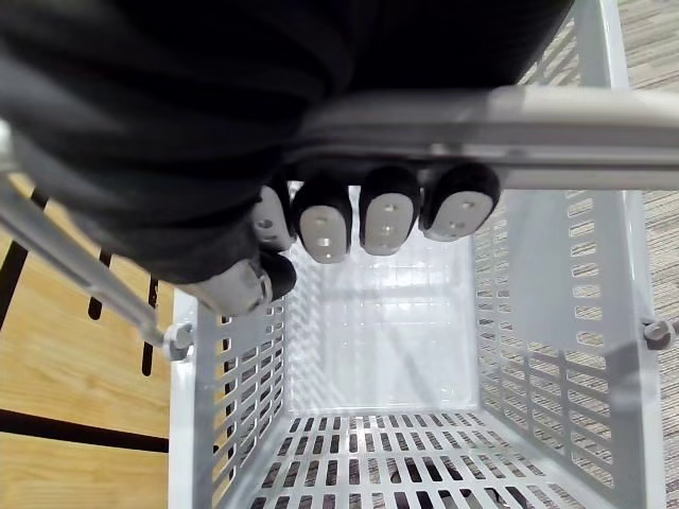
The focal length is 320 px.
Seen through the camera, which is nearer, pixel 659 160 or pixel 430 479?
pixel 659 160

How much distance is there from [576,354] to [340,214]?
0.209m

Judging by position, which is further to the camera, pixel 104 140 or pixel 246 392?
pixel 246 392

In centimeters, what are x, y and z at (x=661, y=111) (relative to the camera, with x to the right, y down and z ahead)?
(6.8, -3.2, 6.4)

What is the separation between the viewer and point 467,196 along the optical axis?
0.078 m

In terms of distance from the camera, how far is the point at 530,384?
255 mm

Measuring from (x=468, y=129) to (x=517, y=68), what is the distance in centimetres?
1.3

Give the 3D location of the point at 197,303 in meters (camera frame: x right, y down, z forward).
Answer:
(-0.068, 0.019, 0.166)

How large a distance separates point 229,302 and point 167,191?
0.045 meters

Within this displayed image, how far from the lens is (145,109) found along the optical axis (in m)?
0.042

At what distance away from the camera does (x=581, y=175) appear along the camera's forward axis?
0.081 meters

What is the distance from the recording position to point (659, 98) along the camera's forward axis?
0.211ft

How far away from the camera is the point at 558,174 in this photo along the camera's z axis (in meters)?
0.081

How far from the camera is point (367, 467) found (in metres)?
0.244

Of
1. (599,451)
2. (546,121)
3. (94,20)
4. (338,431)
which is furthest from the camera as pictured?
(338,431)

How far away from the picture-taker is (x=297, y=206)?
0.084m

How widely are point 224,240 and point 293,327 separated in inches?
11.44
